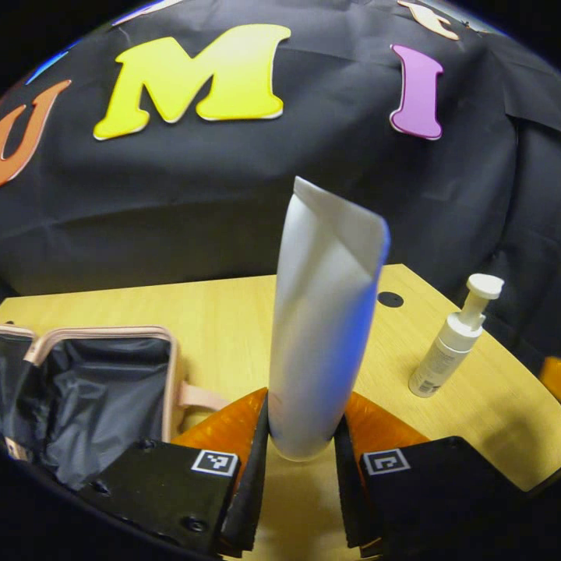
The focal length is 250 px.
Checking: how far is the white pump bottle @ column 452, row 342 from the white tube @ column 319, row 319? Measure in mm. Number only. 198
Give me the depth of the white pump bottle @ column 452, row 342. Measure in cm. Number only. 20.7
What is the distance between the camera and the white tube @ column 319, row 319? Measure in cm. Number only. 7.5
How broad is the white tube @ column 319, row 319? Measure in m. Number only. 0.035
